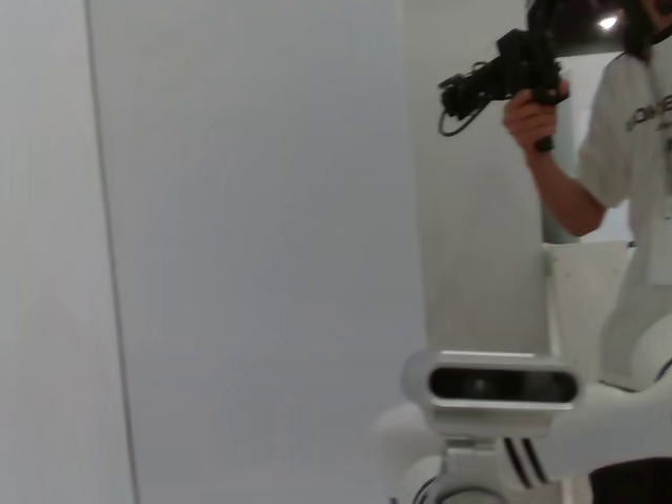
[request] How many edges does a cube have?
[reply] A cube has twelve edges.
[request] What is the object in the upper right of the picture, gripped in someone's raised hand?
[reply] It is a black camera on a handheld grip.
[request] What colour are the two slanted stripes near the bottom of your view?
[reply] Black
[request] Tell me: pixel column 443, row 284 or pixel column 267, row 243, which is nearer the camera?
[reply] pixel column 267, row 243
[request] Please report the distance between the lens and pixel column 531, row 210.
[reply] Its depth is about 1761 millimeters.
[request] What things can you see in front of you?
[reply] A person holding a camera, pale wall panels, a white robot arm with a sensor module, and a ceiling light
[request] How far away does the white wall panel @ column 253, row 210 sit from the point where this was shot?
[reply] The depth is 794 millimeters.
